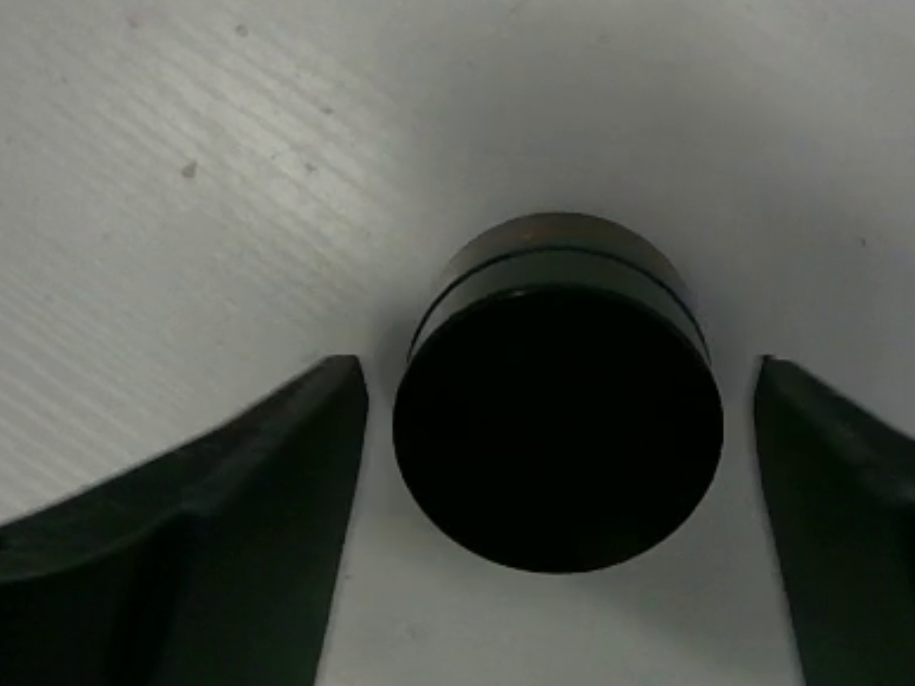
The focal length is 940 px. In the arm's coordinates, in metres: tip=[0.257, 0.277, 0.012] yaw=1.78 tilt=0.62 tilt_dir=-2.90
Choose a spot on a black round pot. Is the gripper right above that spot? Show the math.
Black round pot: at (559, 452)
Spot straight below the gripper: (554, 377)
Offset right in the image ≈ 0.002 m
Offset up in the image ≈ -0.002 m
Image right, in the arm's axes = (cos(yaw), sin(yaw)) = (cos(1.78), sin(1.78)) = (-0.208, 0.978)
Image up, in the arm's axes = (-sin(yaw), cos(yaw)) = (-0.978, -0.208)
Move = offset right * image right + offset up * image up = 0.002 * (-0.208, 0.978) + (-0.002) * (-0.978, -0.208) = (0.002, 0.002) m
Target = tip + move = (0.257, 0.277) + (0.002, 0.002) = (0.259, 0.279) m
Length of the move = sqrt(0.002^2 + 0.002^2) = 0.003 m
Lined up (within 0.02 m)? 0.003 < 0.02, so yes
